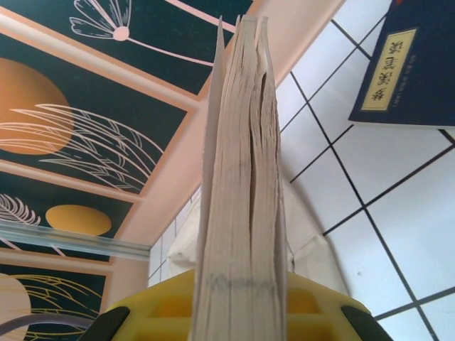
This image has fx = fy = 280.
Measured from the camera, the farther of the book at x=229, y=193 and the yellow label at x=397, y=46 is the yellow label.
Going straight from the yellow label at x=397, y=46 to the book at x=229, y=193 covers 34.0 centimeters.
